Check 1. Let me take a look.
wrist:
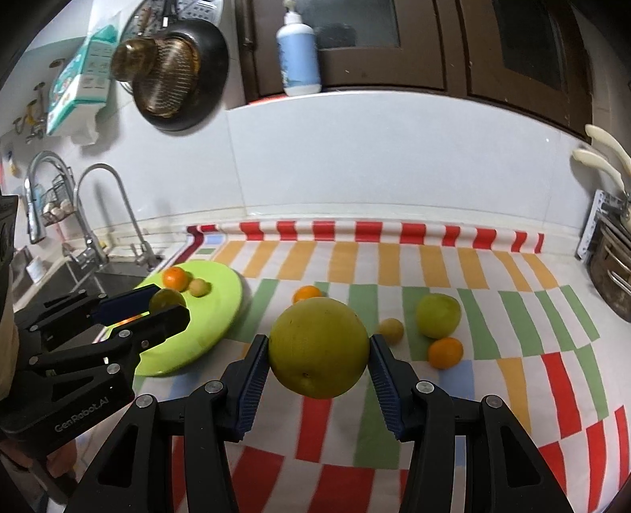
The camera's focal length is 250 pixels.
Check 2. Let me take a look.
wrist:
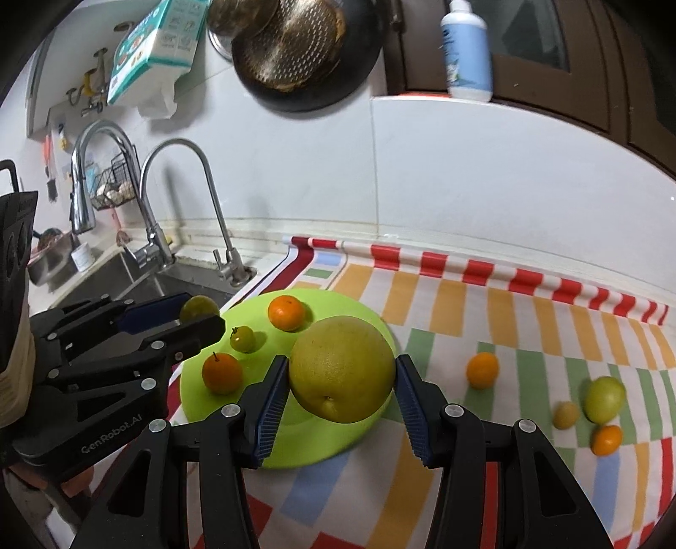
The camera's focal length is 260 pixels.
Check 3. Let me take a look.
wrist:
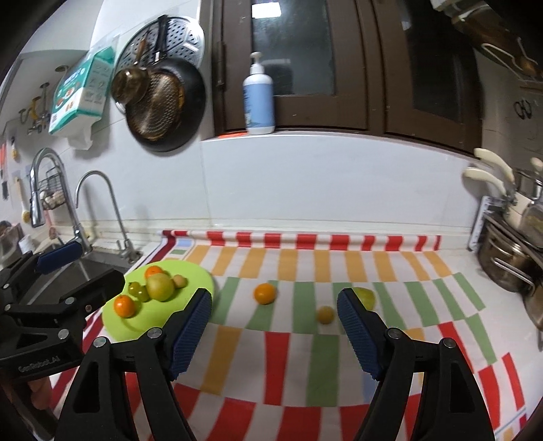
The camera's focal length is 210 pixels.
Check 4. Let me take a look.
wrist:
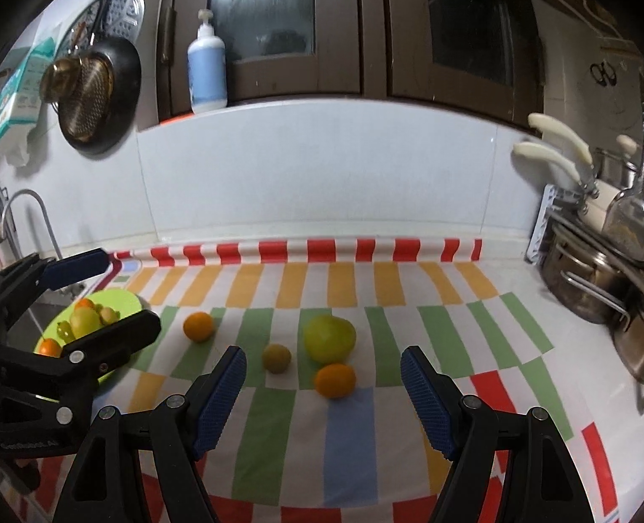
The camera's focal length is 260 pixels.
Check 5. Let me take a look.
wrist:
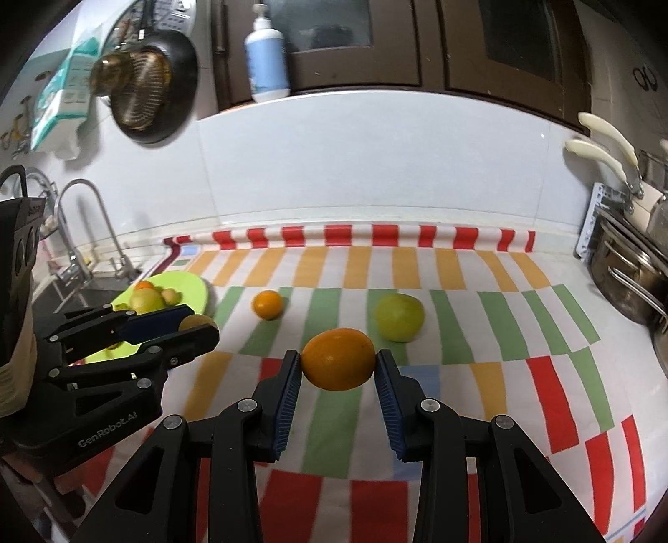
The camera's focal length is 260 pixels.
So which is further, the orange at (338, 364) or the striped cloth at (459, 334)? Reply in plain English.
Looking at the orange at (338, 364) and the striped cloth at (459, 334), the one further back is the striped cloth.
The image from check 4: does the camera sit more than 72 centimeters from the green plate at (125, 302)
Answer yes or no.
No
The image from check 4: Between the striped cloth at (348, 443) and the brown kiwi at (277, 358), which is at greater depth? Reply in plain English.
Depth comparison of the striped cloth at (348, 443) and the brown kiwi at (277, 358): the farther is the brown kiwi.
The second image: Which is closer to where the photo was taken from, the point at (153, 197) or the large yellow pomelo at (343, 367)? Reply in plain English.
Weighing the point at (153, 197) against the large yellow pomelo at (343, 367) for camera distance, the nearer is the large yellow pomelo at (343, 367).
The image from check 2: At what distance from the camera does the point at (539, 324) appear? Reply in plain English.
Measured from the camera, the point at (539, 324) is 26.1 centimeters away.
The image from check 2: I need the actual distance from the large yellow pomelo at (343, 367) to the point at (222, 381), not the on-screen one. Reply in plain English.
The Euclidean distance from the large yellow pomelo at (343, 367) to the point at (222, 381) measures 16.4 centimeters.
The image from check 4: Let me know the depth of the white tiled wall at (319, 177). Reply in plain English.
The white tiled wall at (319, 177) appears at a camera distance of 37.1 centimeters.
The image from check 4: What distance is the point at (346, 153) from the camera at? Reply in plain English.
The z-distance from the camera to the point at (346, 153) is 35.2 centimeters.
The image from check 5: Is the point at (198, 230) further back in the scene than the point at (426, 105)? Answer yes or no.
Yes
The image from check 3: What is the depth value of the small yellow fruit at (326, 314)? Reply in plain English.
The camera depth at the small yellow fruit at (326, 314) is 27.9 centimeters.
